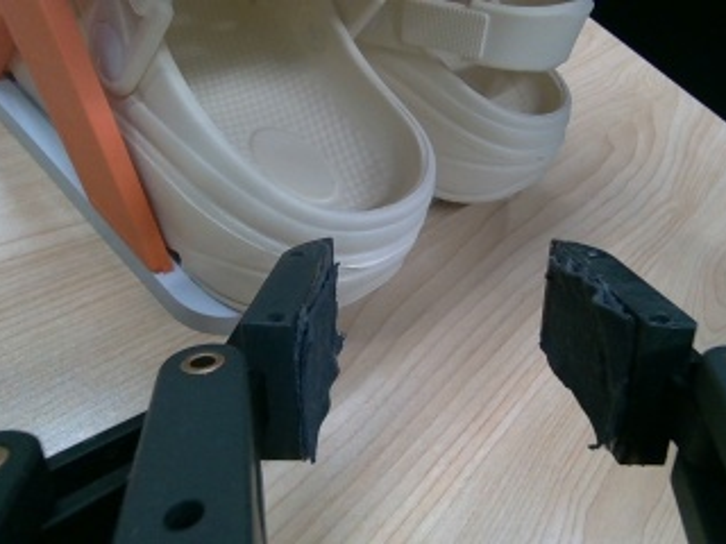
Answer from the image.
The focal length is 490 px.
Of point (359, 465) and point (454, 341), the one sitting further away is point (454, 341).
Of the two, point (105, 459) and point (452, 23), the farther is point (452, 23).
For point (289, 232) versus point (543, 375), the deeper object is point (543, 375).
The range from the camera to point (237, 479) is 5.3 centimeters.
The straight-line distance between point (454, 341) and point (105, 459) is 15.7 centimeters.
